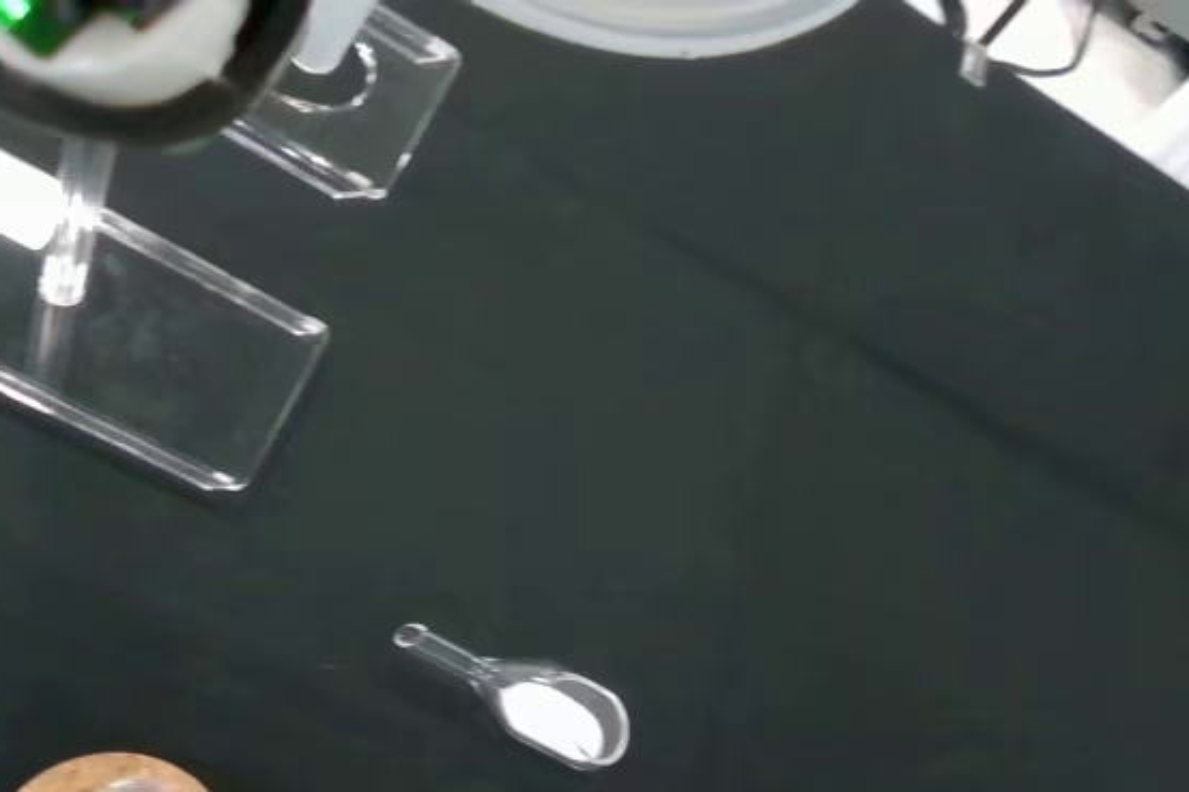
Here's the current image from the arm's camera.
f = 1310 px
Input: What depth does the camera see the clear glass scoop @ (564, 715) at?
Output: 554 millimetres
